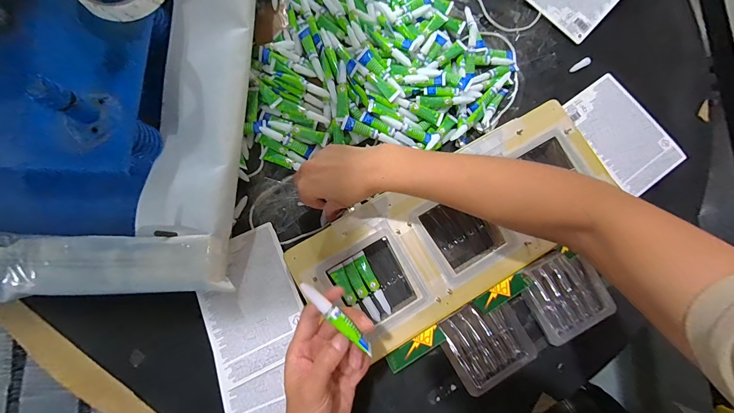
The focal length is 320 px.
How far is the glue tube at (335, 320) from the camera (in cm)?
26.8
